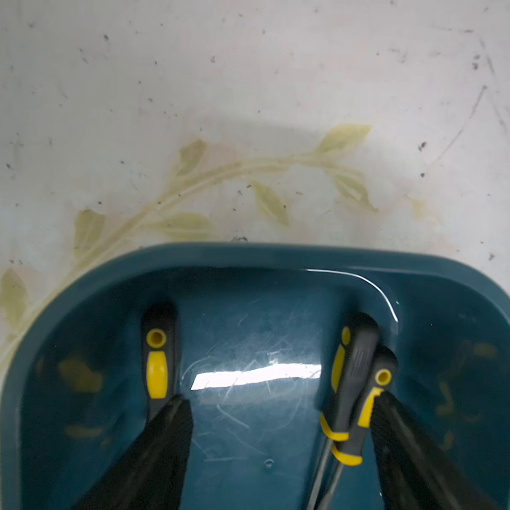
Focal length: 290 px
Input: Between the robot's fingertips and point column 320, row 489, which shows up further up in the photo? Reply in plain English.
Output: In the photo, the robot's fingertips appear further up.
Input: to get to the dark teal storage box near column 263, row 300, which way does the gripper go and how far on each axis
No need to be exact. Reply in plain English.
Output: 0.01 meters left, 0.00 meters up and 0.06 meters forward from the fingertips.
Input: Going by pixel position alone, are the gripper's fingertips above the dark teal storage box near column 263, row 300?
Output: No.
